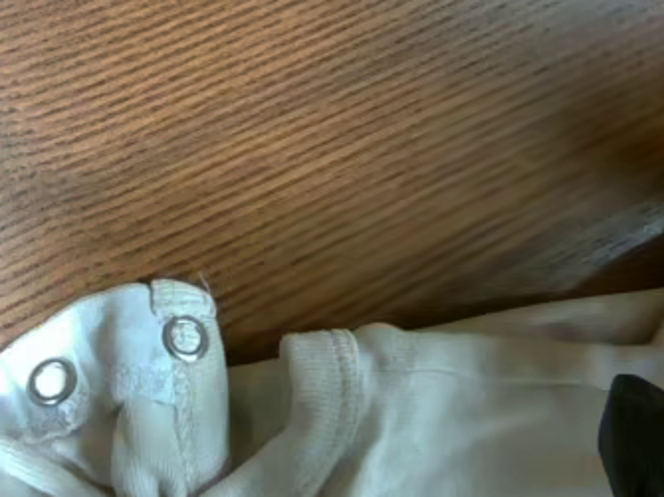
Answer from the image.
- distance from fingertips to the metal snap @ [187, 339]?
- 4 centimetres
